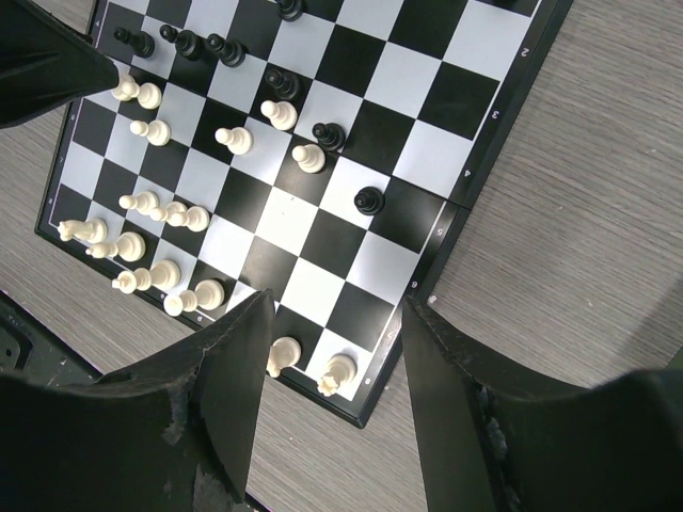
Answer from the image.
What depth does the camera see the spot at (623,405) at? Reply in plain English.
Relative to the camera, the spot at (623,405) sits at a depth of 38mm.
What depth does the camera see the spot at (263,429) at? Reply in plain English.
Relative to the camera, the spot at (263,429) sits at a depth of 282mm.
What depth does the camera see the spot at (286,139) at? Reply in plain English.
Relative to the camera, the spot at (286,139) sits at a depth of 240mm.
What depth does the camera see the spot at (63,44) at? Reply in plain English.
Relative to the camera, the spot at (63,44) sits at a depth of 207mm.
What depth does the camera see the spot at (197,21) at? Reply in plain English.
Relative to the camera, the spot at (197,21) sits at a depth of 251mm.
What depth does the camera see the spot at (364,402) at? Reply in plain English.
Relative to the camera, the spot at (364,402) sits at a depth of 242mm.
